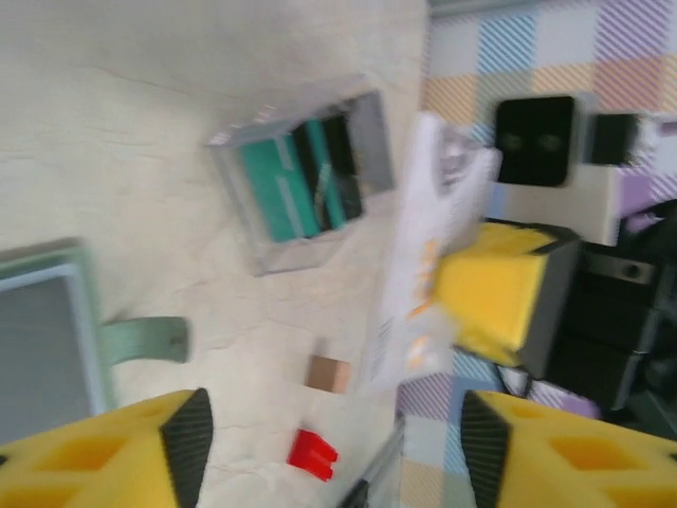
**Question:** What is the direct line distance between the surface at (221, 396) and the surface at (642, 125)?
**Answer:** 28 cm

**Question:** between the surface at (215, 440) and the surface at (149, 449) which is further from camera
**Answer:** The surface at (215, 440)

**Question:** What's the camera's distance to the surface at (642, 125)?
**Answer:** 18 cm

**Question:** distance from camera to the surface at (147, 428)?
**Answer:** 7 cm

**Question:** Which one is closer to the lens, the surface at (370, 144) or the surface at (221, 396), in this image?
**Answer:** The surface at (221, 396)

**Question:** Let me know the depth of the surface at (258, 76).
**Answer:** 29 cm

